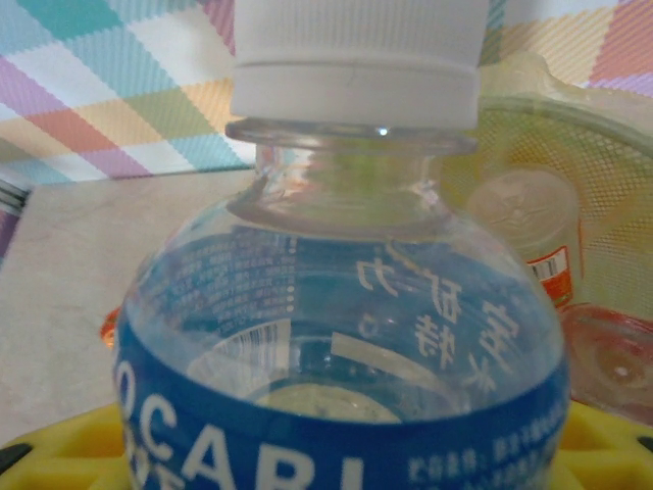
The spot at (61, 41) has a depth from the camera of 42 cm.
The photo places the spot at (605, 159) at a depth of 19 cm.
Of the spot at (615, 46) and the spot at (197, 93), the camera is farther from the spot at (197, 93).
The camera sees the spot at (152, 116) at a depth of 53 cm.
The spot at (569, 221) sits 20 cm from the camera.
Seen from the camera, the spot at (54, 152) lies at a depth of 64 cm.
